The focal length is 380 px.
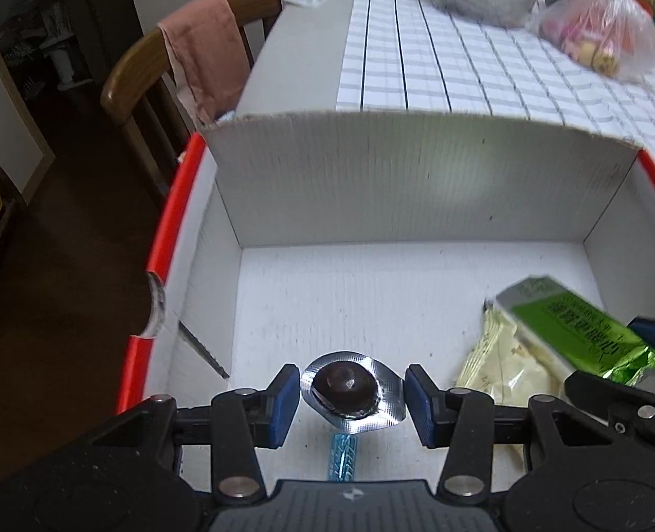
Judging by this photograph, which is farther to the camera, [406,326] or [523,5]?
[523,5]

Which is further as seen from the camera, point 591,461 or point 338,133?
point 338,133

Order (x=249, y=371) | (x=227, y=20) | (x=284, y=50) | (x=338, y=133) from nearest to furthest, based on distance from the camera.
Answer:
(x=338, y=133) → (x=249, y=371) → (x=284, y=50) → (x=227, y=20)

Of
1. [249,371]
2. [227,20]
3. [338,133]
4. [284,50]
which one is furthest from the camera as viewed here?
[227,20]

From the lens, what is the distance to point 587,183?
212 millimetres

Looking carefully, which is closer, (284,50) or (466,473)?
(466,473)

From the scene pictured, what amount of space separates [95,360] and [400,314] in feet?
3.553

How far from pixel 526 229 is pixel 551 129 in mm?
89

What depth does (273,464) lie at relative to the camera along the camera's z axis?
7.74 inches

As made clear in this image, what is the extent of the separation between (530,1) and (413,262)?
1.865 feet

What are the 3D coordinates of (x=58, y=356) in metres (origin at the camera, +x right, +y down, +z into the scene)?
(-0.867, 0.278, 0.987)

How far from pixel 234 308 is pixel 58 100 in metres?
2.919

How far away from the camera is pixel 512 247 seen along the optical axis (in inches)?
10.44

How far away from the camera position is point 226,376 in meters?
0.221

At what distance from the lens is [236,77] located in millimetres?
673

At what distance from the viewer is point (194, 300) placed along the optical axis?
0.181m

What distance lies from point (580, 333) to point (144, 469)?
19.5cm

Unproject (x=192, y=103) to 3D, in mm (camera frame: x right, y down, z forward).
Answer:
(-257, -307, 647)

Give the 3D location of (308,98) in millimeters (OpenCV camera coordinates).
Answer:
(-23, -180, 388)

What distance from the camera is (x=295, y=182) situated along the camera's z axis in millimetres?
228

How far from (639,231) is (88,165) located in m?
1.946

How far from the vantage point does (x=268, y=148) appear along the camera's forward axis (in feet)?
0.681

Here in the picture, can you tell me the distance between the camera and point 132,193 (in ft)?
4.496
